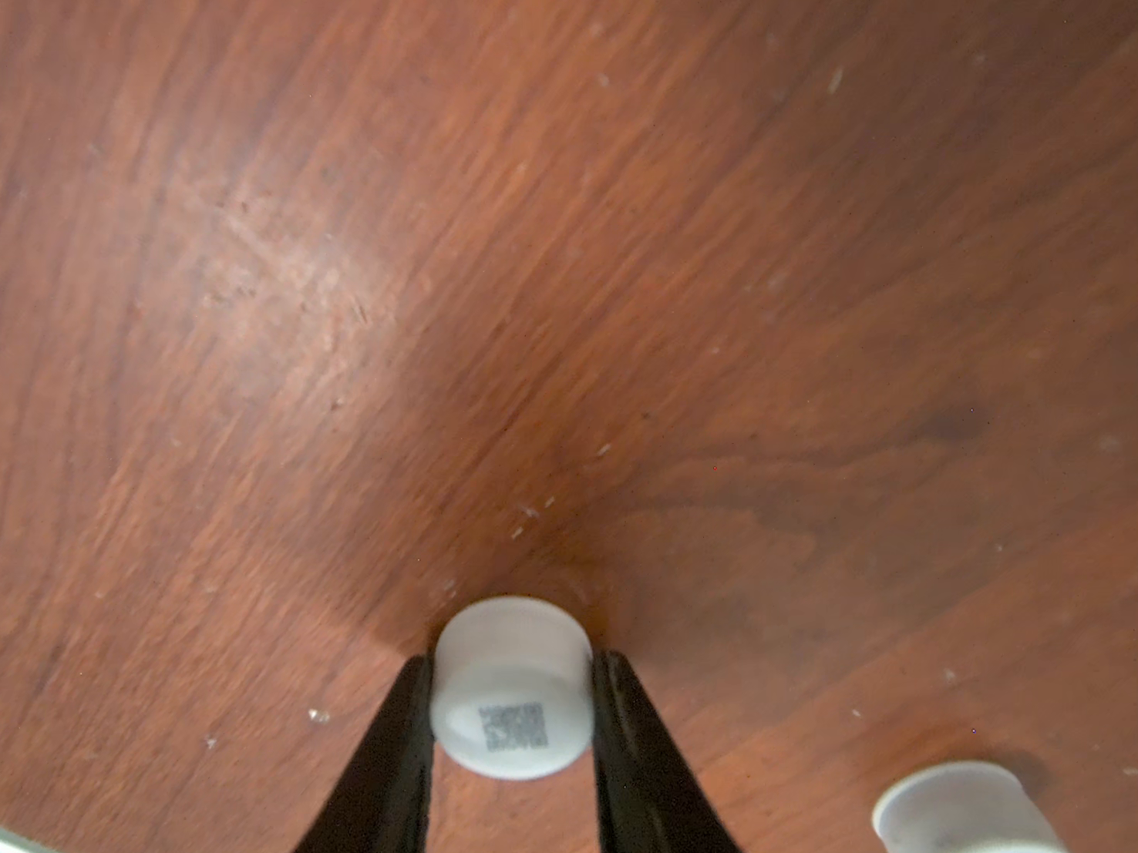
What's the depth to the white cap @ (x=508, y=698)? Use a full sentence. The camera sees the white cap @ (x=508, y=698) at a depth of 8.5 centimeters.
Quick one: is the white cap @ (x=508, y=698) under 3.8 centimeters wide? yes
